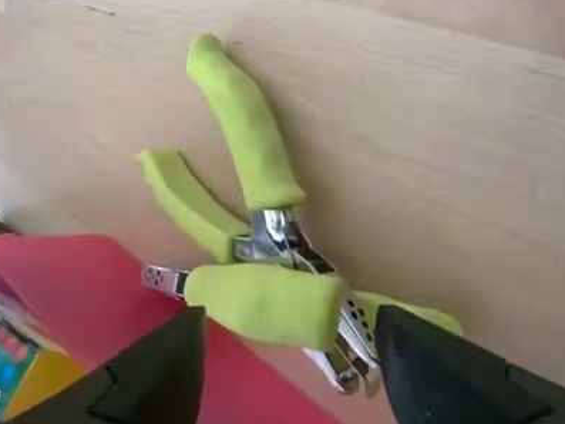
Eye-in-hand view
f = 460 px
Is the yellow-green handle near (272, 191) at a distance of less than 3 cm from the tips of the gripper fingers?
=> no
